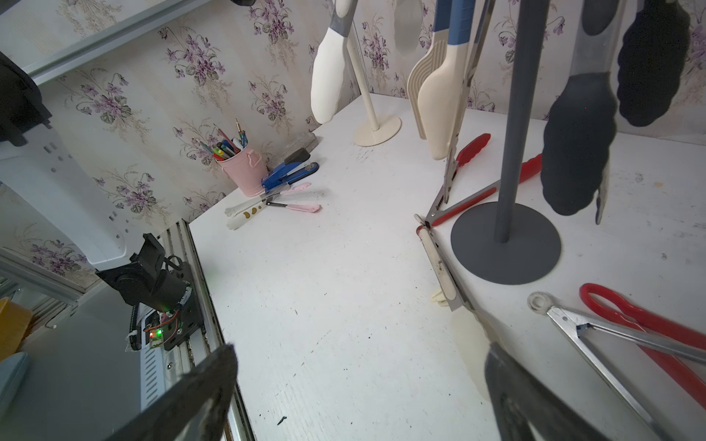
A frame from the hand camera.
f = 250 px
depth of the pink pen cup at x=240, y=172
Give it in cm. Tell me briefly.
The depth is 63.1 centimetres.

